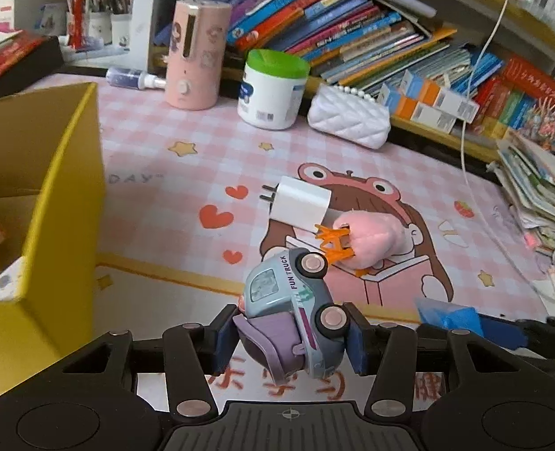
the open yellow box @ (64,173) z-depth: 16.6cm.
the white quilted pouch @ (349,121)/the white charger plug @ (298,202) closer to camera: The white charger plug.
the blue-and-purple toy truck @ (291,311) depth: 13.1cm.
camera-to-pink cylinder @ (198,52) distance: 41.5cm.
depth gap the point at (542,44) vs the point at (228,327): 33.2cm.
